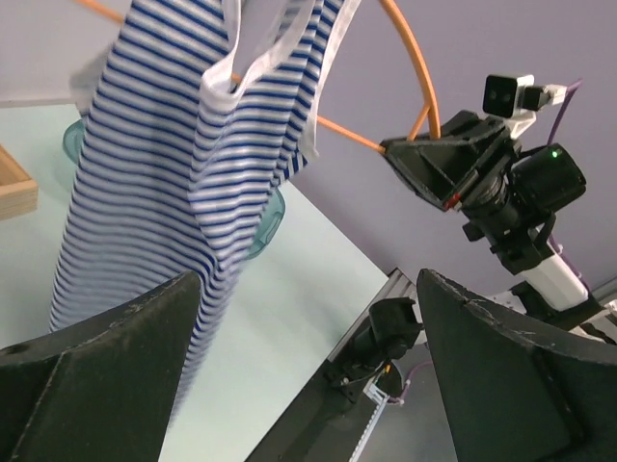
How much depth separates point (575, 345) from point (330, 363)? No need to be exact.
58 cm
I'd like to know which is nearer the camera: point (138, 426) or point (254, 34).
Point (138, 426)
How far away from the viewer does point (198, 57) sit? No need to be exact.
21 cm
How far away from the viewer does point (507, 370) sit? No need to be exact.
8 cm
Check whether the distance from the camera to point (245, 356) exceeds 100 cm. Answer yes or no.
No
